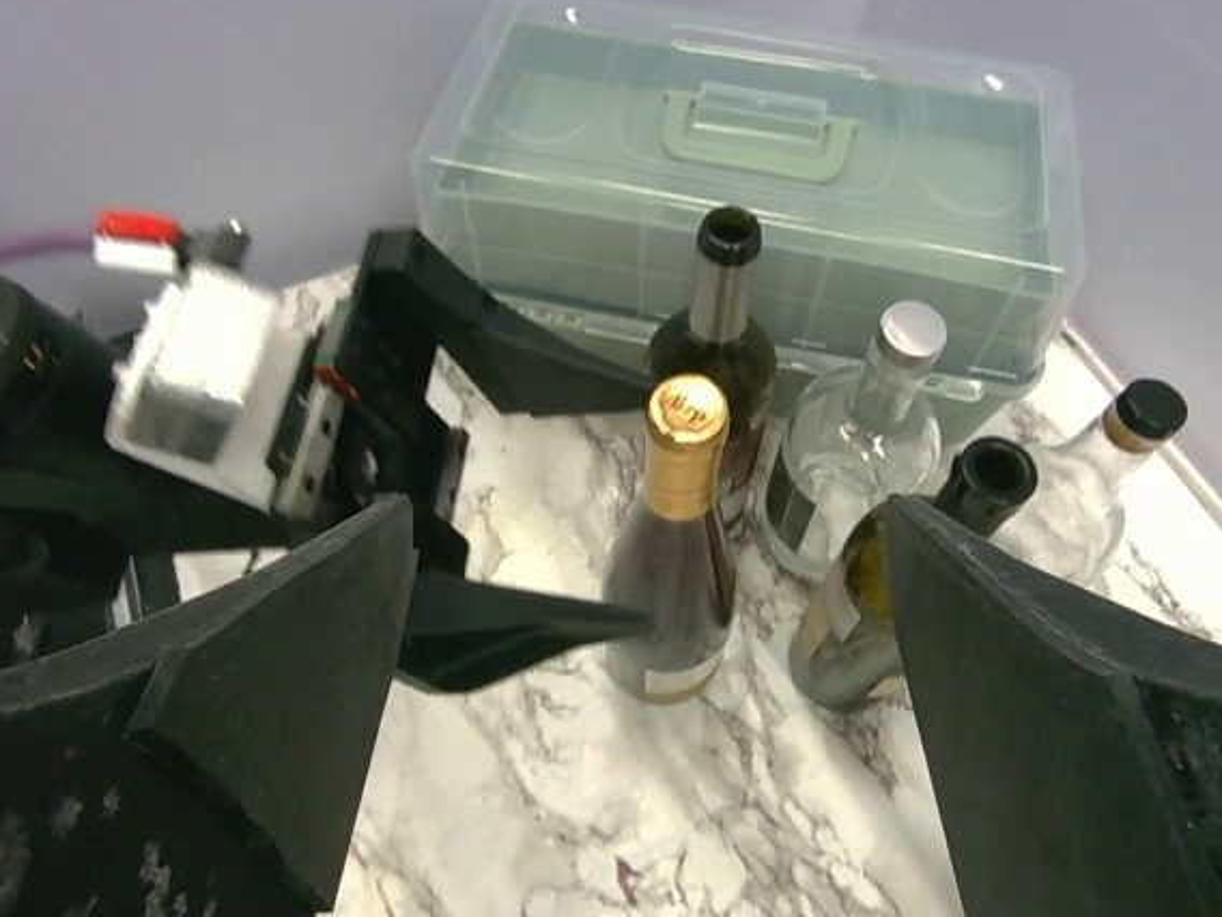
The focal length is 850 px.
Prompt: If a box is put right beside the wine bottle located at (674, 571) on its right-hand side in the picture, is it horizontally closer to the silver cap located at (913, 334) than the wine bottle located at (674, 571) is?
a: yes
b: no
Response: a: yes

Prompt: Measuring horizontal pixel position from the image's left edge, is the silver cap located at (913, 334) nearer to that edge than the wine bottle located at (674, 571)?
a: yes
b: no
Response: b: no

